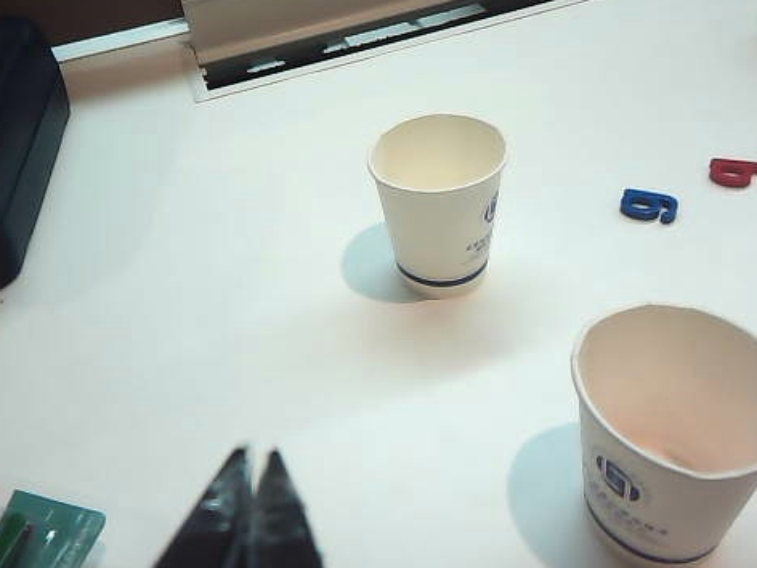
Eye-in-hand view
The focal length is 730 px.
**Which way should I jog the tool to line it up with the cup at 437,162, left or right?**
right

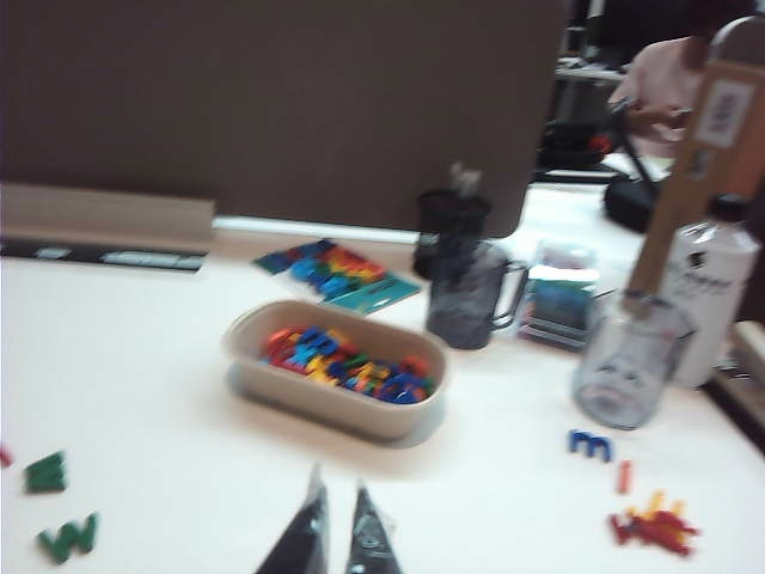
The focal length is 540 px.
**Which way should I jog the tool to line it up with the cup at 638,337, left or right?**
right

